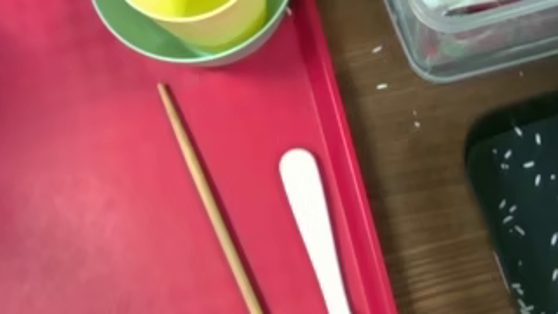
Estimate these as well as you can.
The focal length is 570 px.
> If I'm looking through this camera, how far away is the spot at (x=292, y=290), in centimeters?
The spot at (x=292, y=290) sits about 33.4 cm away.
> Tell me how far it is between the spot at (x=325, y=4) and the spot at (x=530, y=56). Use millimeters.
Somewhere around 132 mm.
